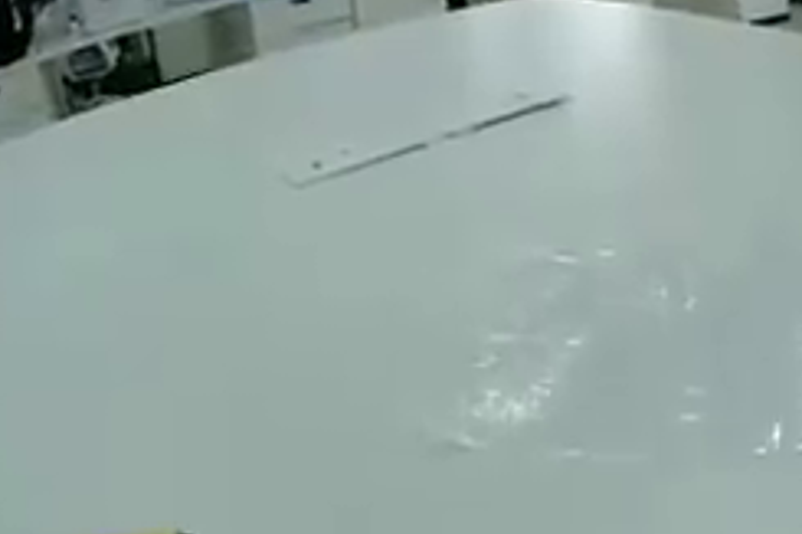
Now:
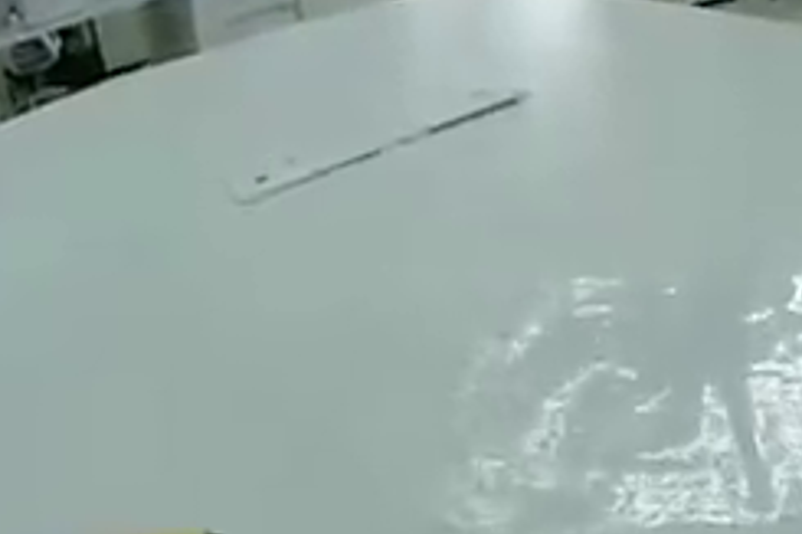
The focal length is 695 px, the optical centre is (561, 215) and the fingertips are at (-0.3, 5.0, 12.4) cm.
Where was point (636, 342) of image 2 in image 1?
[660, 328]
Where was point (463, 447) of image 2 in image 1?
[484, 431]
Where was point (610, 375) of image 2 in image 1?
[632, 359]
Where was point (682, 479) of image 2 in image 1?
[697, 464]
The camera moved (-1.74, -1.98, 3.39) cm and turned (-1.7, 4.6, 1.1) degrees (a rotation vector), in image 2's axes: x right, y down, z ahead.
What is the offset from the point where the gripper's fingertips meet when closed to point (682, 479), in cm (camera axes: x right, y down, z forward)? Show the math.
Match in image 1: (697, 464)
Lens distortion: too large to triangulate
Depth by eye ≈ 26.4 cm
Right of the camera ≈ 4.9 cm
Down from the camera ≈ 10.7 cm
Offset = (right, down, depth) − fingertips = (4.9, 10.7, 26.4) − (-0.3, 5.0, 12.4) = (5.2, 5.7, 14.0) cm
Would the fingertips close on that exact spot? no
